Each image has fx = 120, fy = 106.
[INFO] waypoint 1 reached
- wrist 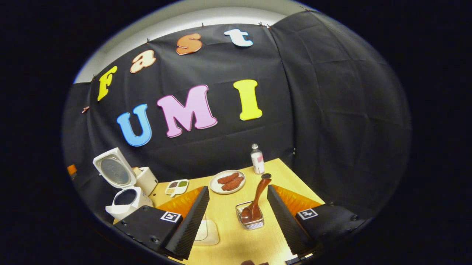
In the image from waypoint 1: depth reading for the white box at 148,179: 57 cm.
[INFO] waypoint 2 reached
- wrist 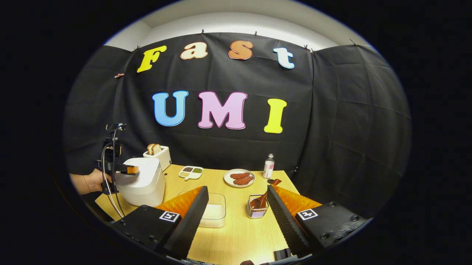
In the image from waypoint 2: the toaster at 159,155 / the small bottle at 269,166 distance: 71 cm.
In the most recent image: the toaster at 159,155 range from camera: 65 cm.
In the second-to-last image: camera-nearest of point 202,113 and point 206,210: Point 206,210.
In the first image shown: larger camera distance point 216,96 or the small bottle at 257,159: Point 216,96.
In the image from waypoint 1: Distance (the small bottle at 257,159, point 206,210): 37 cm.
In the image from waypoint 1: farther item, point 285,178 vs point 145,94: Point 145,94.
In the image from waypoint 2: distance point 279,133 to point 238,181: 54 cm.
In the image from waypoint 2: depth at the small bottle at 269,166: 68 cm.
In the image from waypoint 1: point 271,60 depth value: 74 cm.
